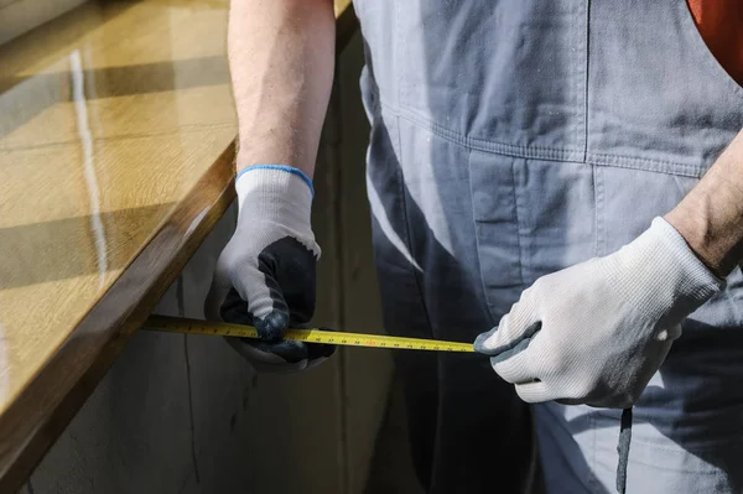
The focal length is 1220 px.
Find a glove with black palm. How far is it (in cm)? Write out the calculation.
Pixel: (269, 269)
Endpoints: (269, 370), (271, 165)
Apparent size = √((271 - 269)² + (370 - 165)²) = 205 px
Physical size ≈ 17.8 cm
Depth = focal length · physical size / apparent size = 1220 · 17.8 / 205 = 105.9 cm
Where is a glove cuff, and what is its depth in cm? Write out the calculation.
Pixel: (671, 269)
Endpoints: (642, 234), (702, 303)
Apparent size = √((702 - 642)² + (303 - 234)²) = 91 px
Physical size ≈ 7.3 cm
Depth = focal length · physical size / apparent size = 1220 · 7.3 / 91 = 97.9 cm
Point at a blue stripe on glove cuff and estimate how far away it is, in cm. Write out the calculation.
Pixel: (284, 170)
Endpoints: (243, 170), (311, 181)
Apparent size = √((311 - 243)² + (181 - 170)²) = 69 px
Physical size ≈ 6.3 cm
Depth = focal length · physical size / apparent size = 1220 · 6.3 / 69 = 111.4 cm
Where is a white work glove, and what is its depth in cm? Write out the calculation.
Pixel: (599, 322)
Endpoints: (505, 379), (701, 263)
Apparent size = √((701 - 505)² + (379 - 263)²) = 228 px
Physical size ≈ 18.3 cm
Depth = focal length · physical size / apparent size = 1220 · 18.3 / 228 = 97.9 cm
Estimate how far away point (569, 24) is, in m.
1.006
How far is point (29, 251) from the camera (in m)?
0.934
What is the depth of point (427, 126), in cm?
112.0
